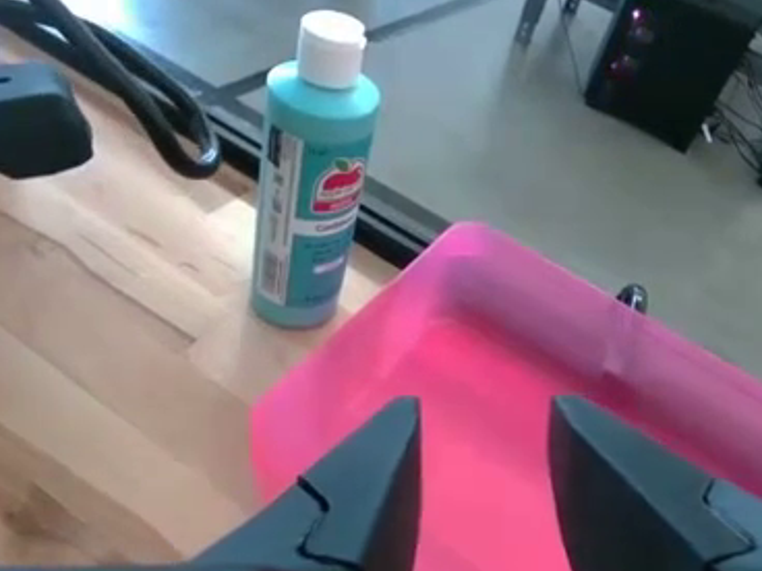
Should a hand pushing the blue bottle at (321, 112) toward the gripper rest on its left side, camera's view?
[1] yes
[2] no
[1]
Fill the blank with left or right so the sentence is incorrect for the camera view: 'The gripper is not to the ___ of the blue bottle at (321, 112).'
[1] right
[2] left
[1]
